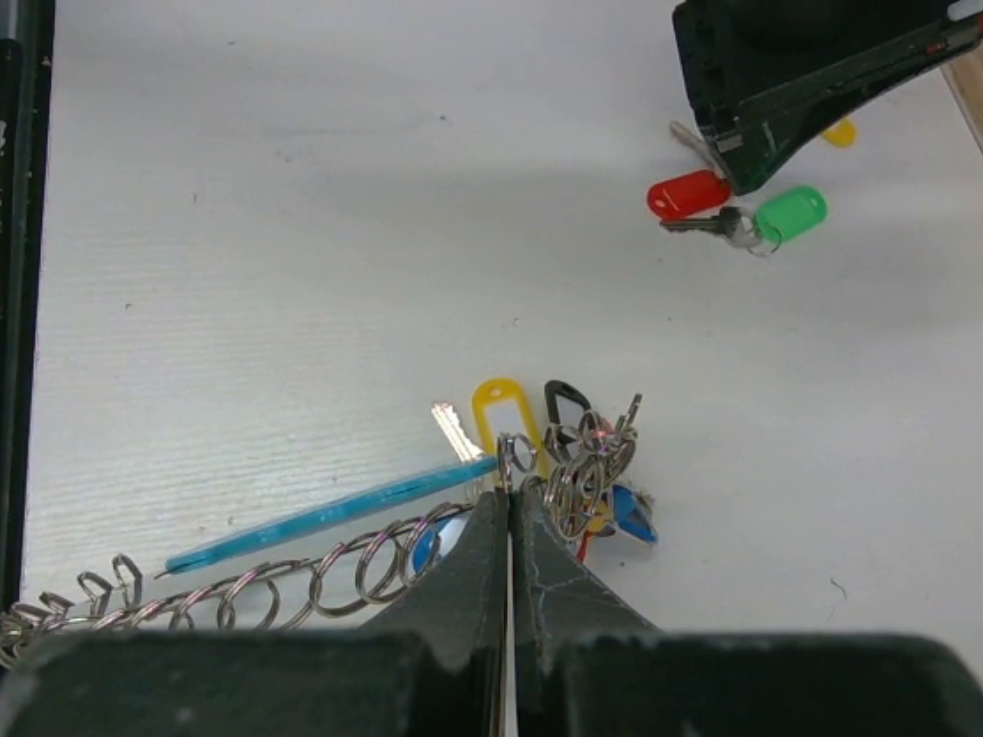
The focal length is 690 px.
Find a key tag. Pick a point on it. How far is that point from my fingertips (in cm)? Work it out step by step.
Where the fingertips would meet: pixel (512, 504), depth ≈ 14.9 cm
Key tag: pixel (504, 414), depth ≈ 28.8 cm
Forward = object depth - fingertip depth = 28.8 - 14.9 = 13.9 cm
Right of the fingertips ≈ -0.5 cm
Down from the fingertips ≈ -2.2 cm
Distance = sqrt(forward^2 + right^2 + down^2) = sqrt(13.9^2 + (-0.5)^2 + (-2.2)^2) = 14.1 cm
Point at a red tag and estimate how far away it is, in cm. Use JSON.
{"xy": [695, 193], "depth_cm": 34.5}
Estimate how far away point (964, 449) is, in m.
0.323
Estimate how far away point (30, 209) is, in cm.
28.5
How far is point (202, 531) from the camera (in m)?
0.252
